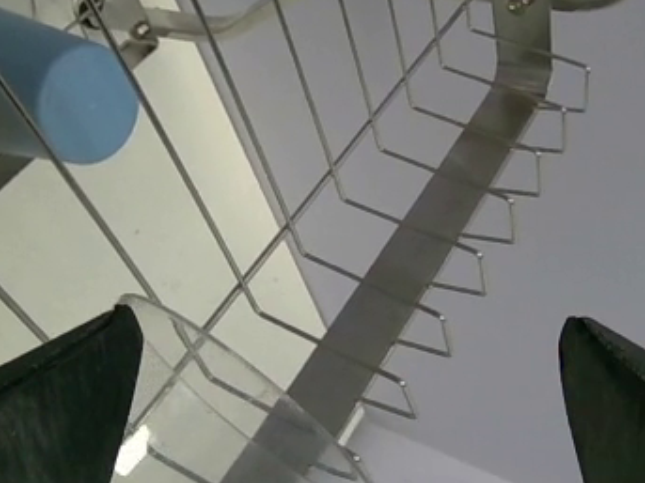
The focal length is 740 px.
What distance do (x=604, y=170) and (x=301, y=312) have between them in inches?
19.84

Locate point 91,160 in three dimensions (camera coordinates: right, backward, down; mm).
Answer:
(-117, -384, -41)

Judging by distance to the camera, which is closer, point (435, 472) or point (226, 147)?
point (226, 147)

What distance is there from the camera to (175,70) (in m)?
0.659

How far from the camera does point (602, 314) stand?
63.9cm

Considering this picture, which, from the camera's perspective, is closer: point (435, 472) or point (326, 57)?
point (326, 57)

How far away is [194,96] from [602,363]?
2.004 ft

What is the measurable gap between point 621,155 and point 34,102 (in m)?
0.366

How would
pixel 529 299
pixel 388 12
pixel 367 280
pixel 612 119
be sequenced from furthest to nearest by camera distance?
pixel 529 299, pixel 388 12, pixel 612 119, pixel 367 280

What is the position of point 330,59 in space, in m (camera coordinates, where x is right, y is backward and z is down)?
(0.007, -0.583, -0.144)

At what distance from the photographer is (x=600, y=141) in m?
0.492

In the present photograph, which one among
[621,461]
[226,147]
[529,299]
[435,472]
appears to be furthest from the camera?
[435,472]

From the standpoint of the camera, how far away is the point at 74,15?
0.544m

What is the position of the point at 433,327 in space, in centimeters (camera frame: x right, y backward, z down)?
(12.8, -83.9, 9.9)

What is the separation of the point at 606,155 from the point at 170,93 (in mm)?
376

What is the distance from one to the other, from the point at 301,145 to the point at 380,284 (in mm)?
406

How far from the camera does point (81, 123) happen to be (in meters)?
0.374

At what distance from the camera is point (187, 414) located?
0.240 metres

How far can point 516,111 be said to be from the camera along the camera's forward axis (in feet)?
1.174

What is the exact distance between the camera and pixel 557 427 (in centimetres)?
86.2

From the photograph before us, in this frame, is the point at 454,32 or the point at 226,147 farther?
the point at 226,147

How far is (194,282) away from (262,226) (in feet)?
0.359

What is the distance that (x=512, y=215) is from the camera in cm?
59.8
